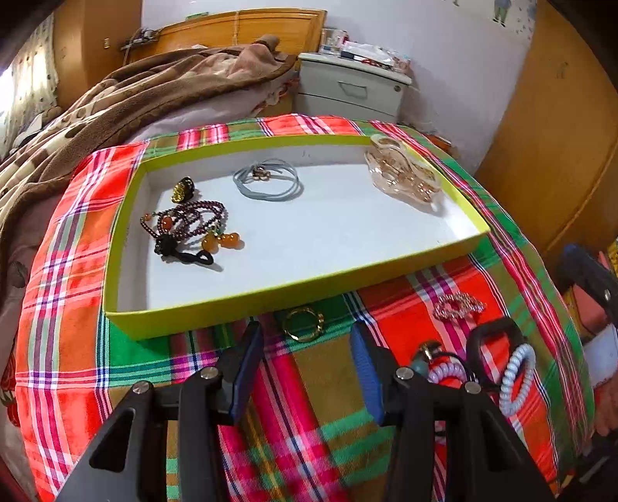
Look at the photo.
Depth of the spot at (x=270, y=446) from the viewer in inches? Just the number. 3.3
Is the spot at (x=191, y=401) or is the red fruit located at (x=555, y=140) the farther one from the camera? Not in the image
